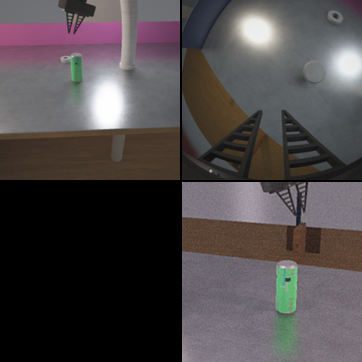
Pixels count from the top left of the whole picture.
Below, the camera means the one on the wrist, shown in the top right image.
How far into the scene is the can at pixel (314, 72), counting from the camera (centimetres)? Round it.

17 cm

For my depth test, please say which of point (289, 20) and point (228, 95) is the farther object.

point (228, 95)

Which is at a greater distance from the camera, point (270, 75) or point (199, 45)?

point (199, 45)

